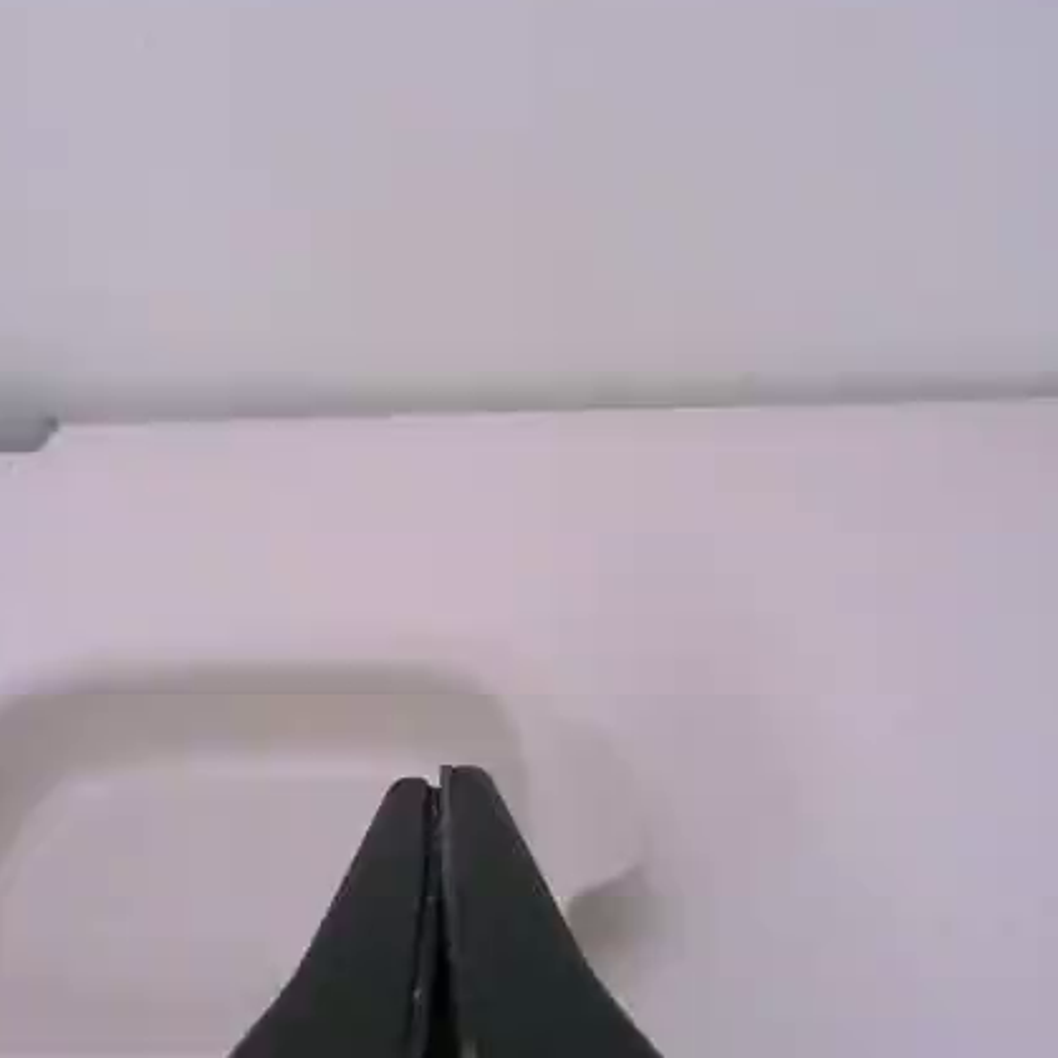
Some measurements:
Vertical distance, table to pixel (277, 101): 17 cm
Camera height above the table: 27 cm
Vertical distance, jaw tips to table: 19 cm
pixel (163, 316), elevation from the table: 6 cm
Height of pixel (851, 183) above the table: 12 cm
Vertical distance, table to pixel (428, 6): 22 cm
